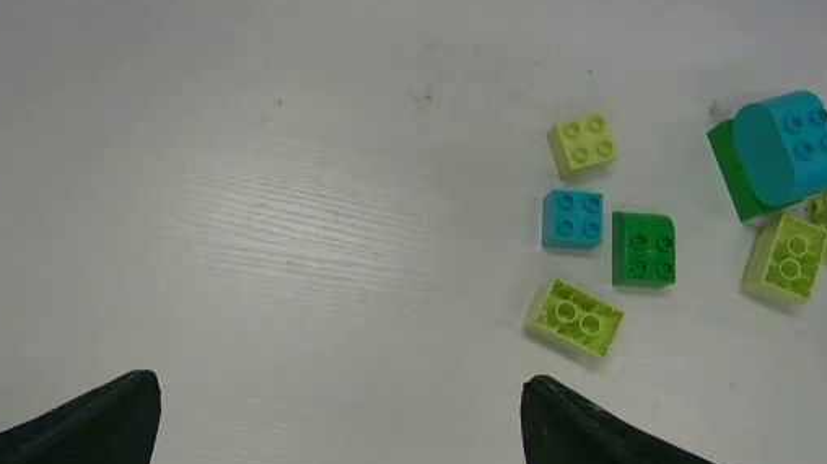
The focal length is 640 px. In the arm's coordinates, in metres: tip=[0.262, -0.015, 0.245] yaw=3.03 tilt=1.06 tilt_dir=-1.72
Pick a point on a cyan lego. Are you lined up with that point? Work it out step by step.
Cyan lego: at (785, 140)
Where the gripper would land if lowered straight down: (325, 413)
Offset right in the image ≈ 0.256 m
Offset up in the image ≈ 0.149 m
Image right, in the arm's axes = (cos(yaw), sin(yaw)) = (cos(3.03), sin(3.03)) = (-0.994, 0.111)
Image up, in the arm's axes = (-sin(yaw), cos(yaw)) = (-0.111, -0.994)
Move = offset right × image right + offset up × image up = 0.256 × (-0.994, 0.111) + 0.149 × (-0.111, -0.994) = (-0.271, -0.120) m
Goal = tip + move = (0.262, -0.015) + (-0.271, -0.120) = (-0.009, -0.135) m
Length of the move = √((-0.271)² + (-0.120)²) = 0.296 m
Lined up (within 0.02 m)? 0.296 ≥ 0.02, so no
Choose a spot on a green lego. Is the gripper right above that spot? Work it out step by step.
Green lego: at (645, 238)
Where the gripper would land if lowered straight down: (325, 413)
Offset right in the image ≈ 0.190 m
Offset up in the image ≈ 0.103 m
Image right, in the arm's axes = (cos(yaw), sin(yaw)) = (cos(3.03), sin(3.03)) = (-0.994, 0.111)
Image up, in the arm's axes = (-sin(yaw), cos(yaw)) = (-0.111, -0.994)
Move = offset right × image right + offset up × image up = 0.190 × (-0.994, 0.111) + 0.103 × (-0.111, -0.994) = (-0.200, -0.081) m
Goal = tip + move = (0.262, -0.015) + (-0.200, -0.081) = (0.062, -0.096) m
Length of the move = √((-0.200)² + (-0.081)²) = 0.216 m
Lined up (within 0.02 m)? 0.216 ≥ 0.02, so no
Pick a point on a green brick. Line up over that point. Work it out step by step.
Green brick: at (720, 137)
Where the gripper would land if lowered straight down: (325, 413)
Offset right in the image ≈ 0.248 m
Offset up in the image ≈ 0.172 m
Image right, in the arm's axes = (cos(yaw), sin(yaw)) = (cos(3.03), sin(3.03)) = (-0.994, 0.111)
Image up, in the arm's axes = (-sin(yaw), cos(yaw)) = (-0.111, -0.994)
Move = offset right × image right + offset up × image up = 0.248 × (-0.994, 0.111) + 0.172 × (-0.111, -0.994) = (-0.266, -0.143) m
Goal = tip + move = (0.262, -0.015) + (-0.266, -0.143) = (-0.004, -0.158) m
Length of the move = √((-0.266)² + (-0.143)²) = 0.302 m
Already lined up (within 0.02 m)? 0.302 ≥ 0.02, so no
